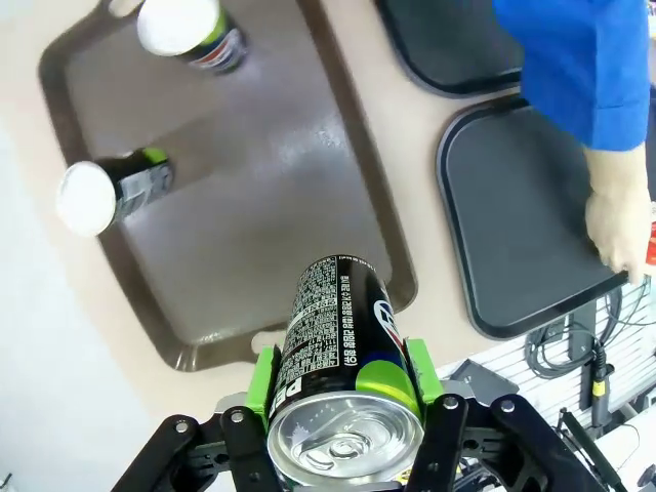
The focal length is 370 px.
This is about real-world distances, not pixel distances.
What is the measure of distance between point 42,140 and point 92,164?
7.49 inches

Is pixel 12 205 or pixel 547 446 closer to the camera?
pixel 547 446

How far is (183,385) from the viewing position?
0.420 m

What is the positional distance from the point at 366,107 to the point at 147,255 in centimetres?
26.5

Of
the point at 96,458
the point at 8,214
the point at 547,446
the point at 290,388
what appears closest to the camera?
the point at 547,446

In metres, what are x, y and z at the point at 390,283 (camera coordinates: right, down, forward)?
(0.064, 0.033, 0.379)

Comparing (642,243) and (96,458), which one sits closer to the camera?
(642,243)

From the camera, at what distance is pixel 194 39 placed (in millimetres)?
187

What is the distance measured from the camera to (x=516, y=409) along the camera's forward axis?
0.092 metres

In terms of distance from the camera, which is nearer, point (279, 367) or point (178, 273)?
point (279, 367)

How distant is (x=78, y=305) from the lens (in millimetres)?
379

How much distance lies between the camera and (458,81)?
0.312 meters

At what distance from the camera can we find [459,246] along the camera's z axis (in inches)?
14.39

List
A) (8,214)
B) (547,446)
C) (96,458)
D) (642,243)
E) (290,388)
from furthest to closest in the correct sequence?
1. (96,458)
2. (8,214)
3. (642,243)
4. (290,388)
5. (547,446)

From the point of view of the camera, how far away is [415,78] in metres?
0.309

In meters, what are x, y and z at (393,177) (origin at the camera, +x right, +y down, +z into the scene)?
(0.062, -0.070, 0.345)

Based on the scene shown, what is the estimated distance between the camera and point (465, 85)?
0.313m

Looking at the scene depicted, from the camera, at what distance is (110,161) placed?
0.767 ft

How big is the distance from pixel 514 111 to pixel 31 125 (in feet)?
1.696

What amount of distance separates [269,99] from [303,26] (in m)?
0.076

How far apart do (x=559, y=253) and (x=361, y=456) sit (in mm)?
381

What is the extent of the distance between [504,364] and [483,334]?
289 millimetres

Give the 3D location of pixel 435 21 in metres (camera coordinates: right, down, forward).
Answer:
(0.100, -0.215, 0.291)
